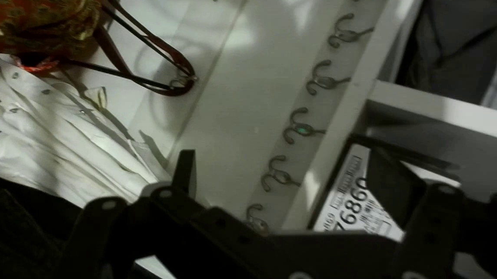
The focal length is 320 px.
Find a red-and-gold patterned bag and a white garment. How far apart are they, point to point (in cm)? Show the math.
Red-and-gold patterned bag: at (20, 10), depth ≈ 64.3 cm
White garment: at (61, 151), depth ≈ 65.1 cm
Offset in the image plane ≈ 29.6 cm
Depth offset = 65.1 - 64.3 = 0.8 cm
Straight-line distance = sqrt(offset in the image plane^2 + depth offset^2) = sqrt(29.6^2 + 0.8^2) = 29.6 cm
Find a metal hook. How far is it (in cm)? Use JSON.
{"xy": [345, 35], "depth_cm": 61.8}
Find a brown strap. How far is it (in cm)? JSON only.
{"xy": [151, 41], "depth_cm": 79.5}
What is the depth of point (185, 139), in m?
0.689
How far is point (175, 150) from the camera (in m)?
0.689
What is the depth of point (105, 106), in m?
0.802
